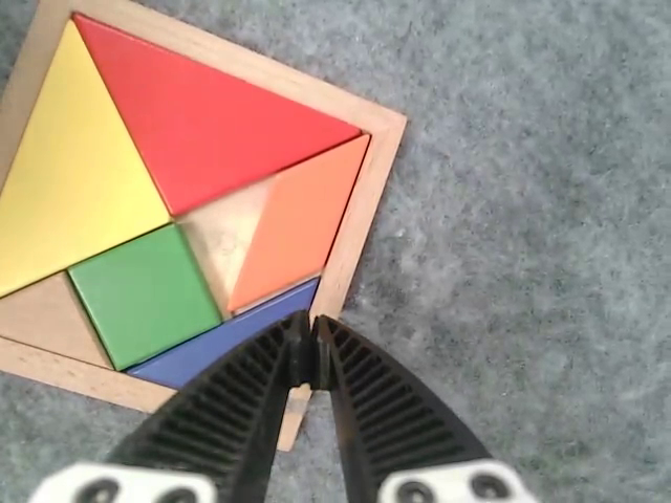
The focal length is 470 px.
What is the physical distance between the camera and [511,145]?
178mm

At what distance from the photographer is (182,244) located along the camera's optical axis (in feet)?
0.495

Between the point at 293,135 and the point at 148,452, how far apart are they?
107mm

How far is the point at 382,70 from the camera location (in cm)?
17.0

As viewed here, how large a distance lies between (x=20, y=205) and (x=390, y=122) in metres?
0.119

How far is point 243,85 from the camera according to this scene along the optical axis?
15.4 centimetres

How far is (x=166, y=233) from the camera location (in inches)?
5.91

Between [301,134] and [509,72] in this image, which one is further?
[509,72]

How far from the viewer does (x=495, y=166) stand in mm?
177

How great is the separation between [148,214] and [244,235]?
30mm

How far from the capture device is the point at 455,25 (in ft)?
0.574

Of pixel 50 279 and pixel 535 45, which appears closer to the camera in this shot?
pixel 50 279

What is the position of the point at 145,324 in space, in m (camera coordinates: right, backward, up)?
(-0.063, -0.149, -0.023)

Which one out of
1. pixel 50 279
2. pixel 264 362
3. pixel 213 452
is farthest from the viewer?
pixel 50 279

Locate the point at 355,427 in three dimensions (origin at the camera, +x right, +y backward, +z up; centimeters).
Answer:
(0.2, -8.8, -3.3)

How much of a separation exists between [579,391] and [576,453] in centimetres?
2.4

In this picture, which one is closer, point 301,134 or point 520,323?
point 301,134

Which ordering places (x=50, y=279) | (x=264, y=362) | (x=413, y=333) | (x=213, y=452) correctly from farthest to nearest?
1. (x=413, y=333)
2. (x=50, y=279)
3. (x=264, y=362)
4. (x=213, y=452)

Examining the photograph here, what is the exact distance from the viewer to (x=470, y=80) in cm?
17.6

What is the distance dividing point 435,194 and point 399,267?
0.030 meters

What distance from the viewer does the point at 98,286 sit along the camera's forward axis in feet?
0.482

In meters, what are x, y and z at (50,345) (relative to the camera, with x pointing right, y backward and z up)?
(-0.091, -0.146, -0.029)

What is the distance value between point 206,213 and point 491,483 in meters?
0.119
